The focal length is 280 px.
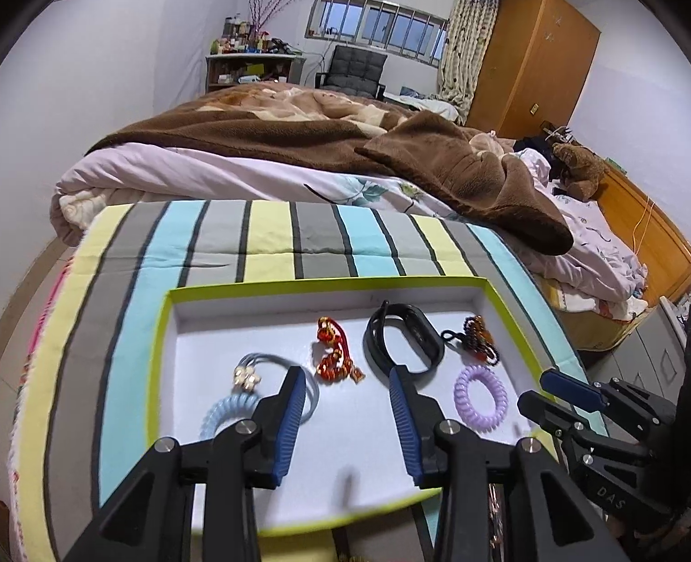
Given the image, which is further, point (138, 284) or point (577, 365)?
point (577, 365)

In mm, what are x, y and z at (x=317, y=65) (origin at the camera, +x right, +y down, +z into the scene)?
(-243, -1904, 1906)

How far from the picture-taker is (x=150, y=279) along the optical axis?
7.88 inches

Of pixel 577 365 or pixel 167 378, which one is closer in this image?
pixel 167 378

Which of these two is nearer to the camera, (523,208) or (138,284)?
(138,284)

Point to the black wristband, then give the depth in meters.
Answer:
[403, 341], 0.214 meters

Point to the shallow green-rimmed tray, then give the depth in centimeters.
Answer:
(162, 353), 14.2 centimeters

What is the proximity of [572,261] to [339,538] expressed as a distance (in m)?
0.783

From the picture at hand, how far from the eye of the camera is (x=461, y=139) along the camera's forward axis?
659 mm

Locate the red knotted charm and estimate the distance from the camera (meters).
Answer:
(335, 355), 0.185 meters

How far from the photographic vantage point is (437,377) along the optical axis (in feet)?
0.650

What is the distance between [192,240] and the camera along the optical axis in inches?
9.49

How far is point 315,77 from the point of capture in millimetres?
1761

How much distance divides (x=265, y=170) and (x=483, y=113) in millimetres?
2098

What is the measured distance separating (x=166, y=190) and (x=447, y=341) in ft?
1.586

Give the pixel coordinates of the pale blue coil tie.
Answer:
(219,412)

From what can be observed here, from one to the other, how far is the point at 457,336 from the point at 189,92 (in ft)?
7.516

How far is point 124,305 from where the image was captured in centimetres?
17.7

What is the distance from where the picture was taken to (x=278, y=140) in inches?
22.28

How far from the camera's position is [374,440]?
155mm

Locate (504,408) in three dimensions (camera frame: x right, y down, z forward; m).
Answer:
(0.130, 0.100, 0.182)
